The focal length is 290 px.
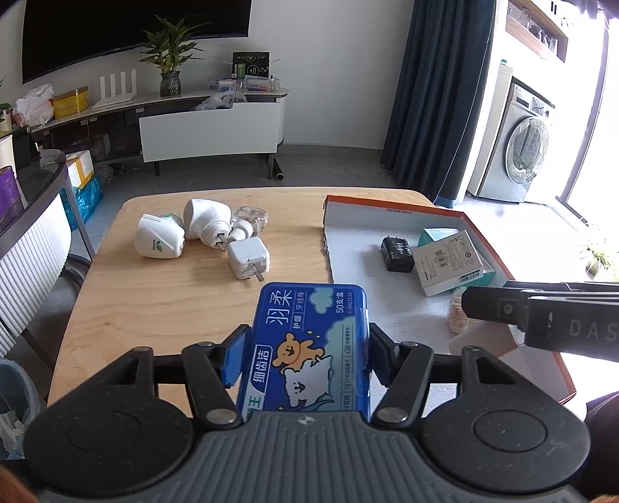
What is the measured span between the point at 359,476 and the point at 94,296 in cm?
33.8

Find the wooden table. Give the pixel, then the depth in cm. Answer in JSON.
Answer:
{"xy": [163, 310], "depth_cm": 27.1}

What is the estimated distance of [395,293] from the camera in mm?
319

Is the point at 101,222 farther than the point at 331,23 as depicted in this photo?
No

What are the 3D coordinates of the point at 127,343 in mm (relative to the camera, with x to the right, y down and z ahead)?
(-172, 68, 233)

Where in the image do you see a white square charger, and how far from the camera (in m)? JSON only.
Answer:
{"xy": [248, 258], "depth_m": 0.303}

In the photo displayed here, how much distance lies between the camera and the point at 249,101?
110.2 cm

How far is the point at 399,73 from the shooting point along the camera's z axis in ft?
4.730

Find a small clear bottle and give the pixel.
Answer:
[250, 219]

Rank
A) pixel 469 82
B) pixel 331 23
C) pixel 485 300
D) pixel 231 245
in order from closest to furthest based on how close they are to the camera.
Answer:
1. pixel 485 300
2. pixel 231 245
3. pixel 469 82
4. pixel 331 23

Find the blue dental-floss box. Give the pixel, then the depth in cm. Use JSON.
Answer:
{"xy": [310, 348], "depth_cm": 12.6}

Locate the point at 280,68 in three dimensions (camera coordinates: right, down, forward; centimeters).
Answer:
(-15.4, -109.9, 131.1)

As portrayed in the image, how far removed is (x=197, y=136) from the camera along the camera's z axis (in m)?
1.050

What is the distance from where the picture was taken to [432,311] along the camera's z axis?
30.4cm

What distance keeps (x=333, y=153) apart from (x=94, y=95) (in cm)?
148.2

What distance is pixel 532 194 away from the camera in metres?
1.792

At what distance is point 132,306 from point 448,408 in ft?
0.994

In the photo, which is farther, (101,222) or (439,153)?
(439,153)

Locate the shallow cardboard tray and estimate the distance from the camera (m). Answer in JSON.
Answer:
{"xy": [389, 206], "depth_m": 0.398}

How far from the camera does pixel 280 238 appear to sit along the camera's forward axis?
1.251ft

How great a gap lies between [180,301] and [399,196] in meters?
0.435

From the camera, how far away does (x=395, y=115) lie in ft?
5.040
